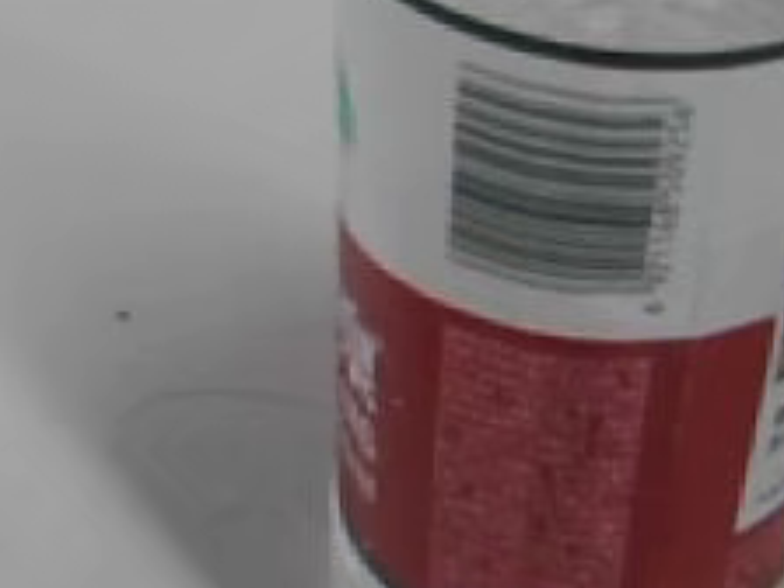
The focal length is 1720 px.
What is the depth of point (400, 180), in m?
0.173
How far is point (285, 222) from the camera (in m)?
0.319
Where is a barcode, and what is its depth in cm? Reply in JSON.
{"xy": [565, 176], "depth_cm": 16.2}
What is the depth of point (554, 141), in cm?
16.0
